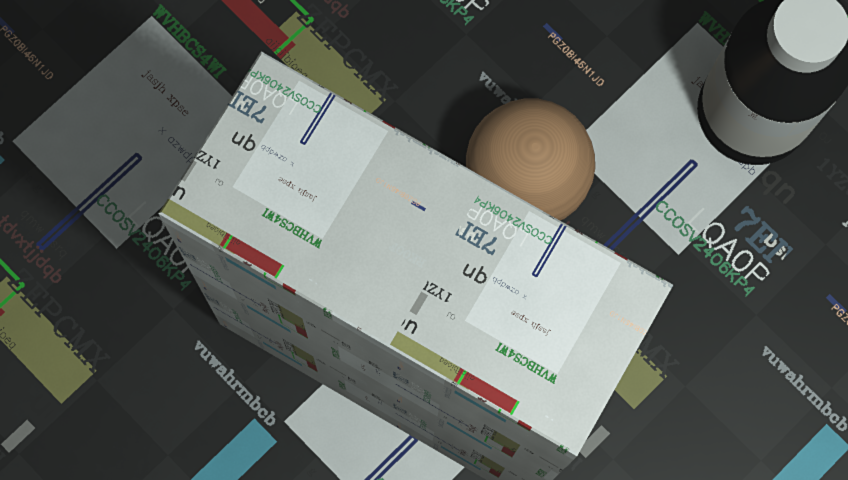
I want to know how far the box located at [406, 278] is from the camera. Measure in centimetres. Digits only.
58.6
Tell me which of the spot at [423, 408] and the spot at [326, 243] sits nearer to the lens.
spot at [326, 243]
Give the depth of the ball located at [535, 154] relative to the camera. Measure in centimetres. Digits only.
76.1
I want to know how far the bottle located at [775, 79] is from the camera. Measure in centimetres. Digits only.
73.1
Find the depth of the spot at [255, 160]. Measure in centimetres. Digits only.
59.4
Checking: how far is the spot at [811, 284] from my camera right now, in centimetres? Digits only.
80.9
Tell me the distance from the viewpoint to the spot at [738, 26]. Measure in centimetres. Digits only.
74.8
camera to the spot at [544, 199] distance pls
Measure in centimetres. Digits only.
76.7
